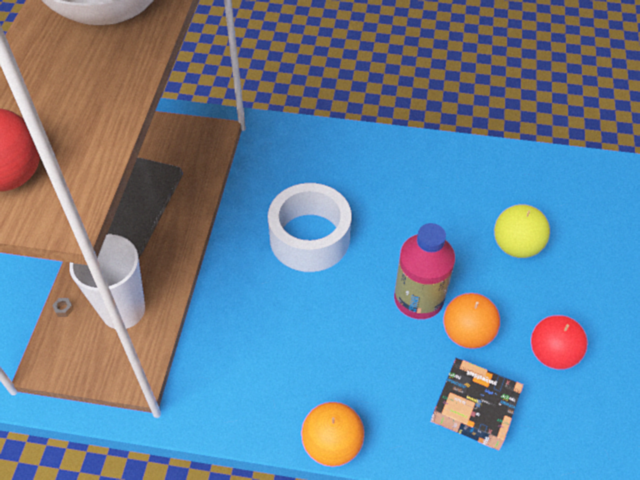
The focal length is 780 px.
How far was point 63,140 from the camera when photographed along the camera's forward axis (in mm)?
675

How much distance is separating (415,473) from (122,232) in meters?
0.454

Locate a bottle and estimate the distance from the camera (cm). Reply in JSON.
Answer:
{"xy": [424, 272], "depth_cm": 85.0}

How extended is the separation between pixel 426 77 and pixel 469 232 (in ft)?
5.005

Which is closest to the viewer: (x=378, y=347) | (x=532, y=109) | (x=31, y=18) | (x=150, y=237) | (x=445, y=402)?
(x=31, y=18)

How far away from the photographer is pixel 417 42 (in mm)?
2529

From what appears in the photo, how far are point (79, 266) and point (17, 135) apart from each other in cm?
26.9

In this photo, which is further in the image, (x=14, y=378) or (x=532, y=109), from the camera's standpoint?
(x=532, y=109)

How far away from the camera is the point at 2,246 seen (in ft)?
2.020

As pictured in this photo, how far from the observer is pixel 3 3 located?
2.641m

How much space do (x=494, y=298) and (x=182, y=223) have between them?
15.64 inches

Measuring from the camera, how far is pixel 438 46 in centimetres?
251.8

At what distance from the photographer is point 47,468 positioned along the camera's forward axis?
5.636 feet

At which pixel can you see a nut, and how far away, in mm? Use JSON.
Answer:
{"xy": [64, 311], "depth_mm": 902}

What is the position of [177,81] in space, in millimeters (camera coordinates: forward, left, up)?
(2423, 441, 491)

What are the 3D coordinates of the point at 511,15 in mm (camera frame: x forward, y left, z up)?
(2607, -638, 748)

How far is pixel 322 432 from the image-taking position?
30.87 inches

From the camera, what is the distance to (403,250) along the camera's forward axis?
0.867 m
